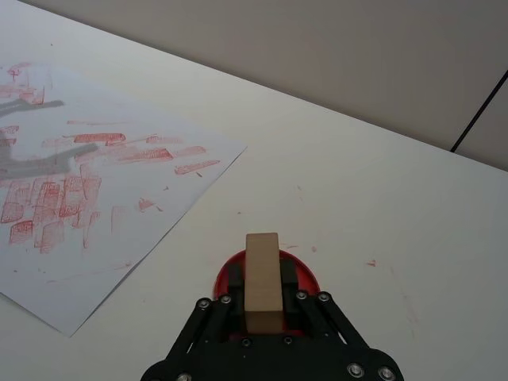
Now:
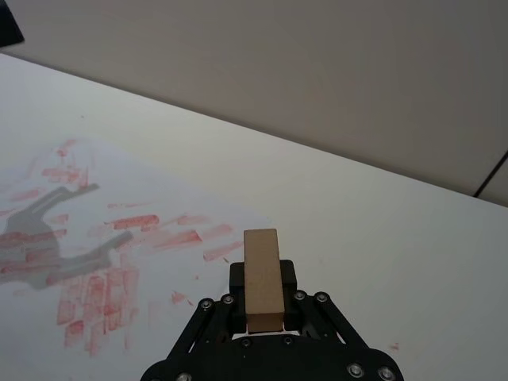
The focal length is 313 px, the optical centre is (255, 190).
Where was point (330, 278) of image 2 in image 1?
[307, 196]
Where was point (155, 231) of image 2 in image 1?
[121, 146]
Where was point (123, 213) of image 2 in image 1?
[85, 129]
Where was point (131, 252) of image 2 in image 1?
[93, 162]
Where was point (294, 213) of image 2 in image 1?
[271, 142]
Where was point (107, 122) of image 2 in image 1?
[70, 52]
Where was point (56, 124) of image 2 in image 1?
[10, 47]
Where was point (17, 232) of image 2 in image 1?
out of view
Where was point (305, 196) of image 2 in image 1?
[282, 129]
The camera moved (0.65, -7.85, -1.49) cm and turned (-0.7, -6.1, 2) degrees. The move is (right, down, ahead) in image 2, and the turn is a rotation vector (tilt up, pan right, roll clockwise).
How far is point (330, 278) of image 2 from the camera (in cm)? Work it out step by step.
Same point in image 1: (307, 196)
Lens distortion: small
Corrected for the turn = (307, 196) rotated by (0.7, 6.1, -2) degrees = (342, 190)
Parallax in y = 190 - 278 = -88 px
Pixels from centre = 190 - 190 = 0 px
Depth = (focal length * move down - pixels from centre * move ahead) / parallax = (313 * (-7.85) - 0 * (-1.49)) / (-88) = (-2457.05 - 0) / (-88) = -2457.05 / (-88) = 27.9 cm
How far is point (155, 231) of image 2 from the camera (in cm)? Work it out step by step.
Same point in image 1: (121, 146)
Lens distortion: small
Corrected for the turn = (121, 146) rotated by (0.7, 6.1, -2) degrees = (157, 148)
Parallax in y = 148 - 231 = -83 px
Pixels from centre = 148 - 190 = -42 px
Depth = (focal length * move down - pixels from centre * move ahead) / parallax = (313 * (-7.85) - (-42) * (-1.49)) / (-83) = (-2457.05 - 62.58) / (-83) = -2519.63 / (-83) = 30.4 cm
